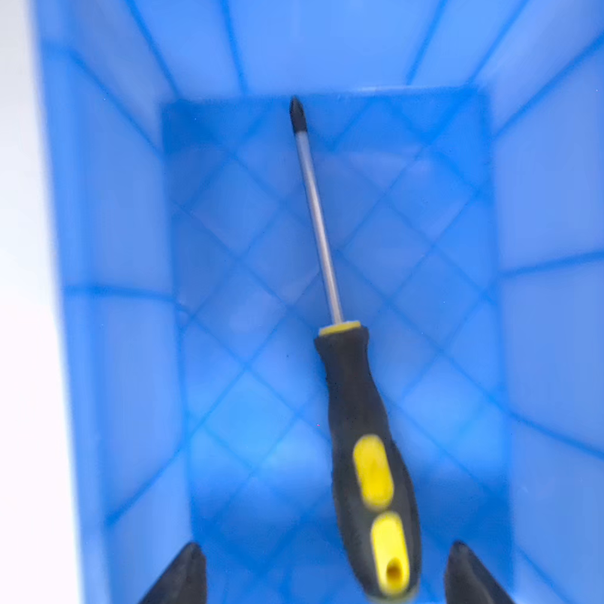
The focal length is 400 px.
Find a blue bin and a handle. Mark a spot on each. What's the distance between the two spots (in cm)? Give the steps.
Blue bin: at (466, 87), depth ≈ 14.3 cm
Handle: at (374, 499), depth ≈ 12.2 cm
Gap across the image ≈ 13.3 cm
Depth gap = 14.3 - 12.2 = 2.1 cm
Distance = √(gap across the image² + depth gap²) = √(13.3² + 2.1²) = 13.5 cm
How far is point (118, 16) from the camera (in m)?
0.098
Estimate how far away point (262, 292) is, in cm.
14.4
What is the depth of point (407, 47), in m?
0.122
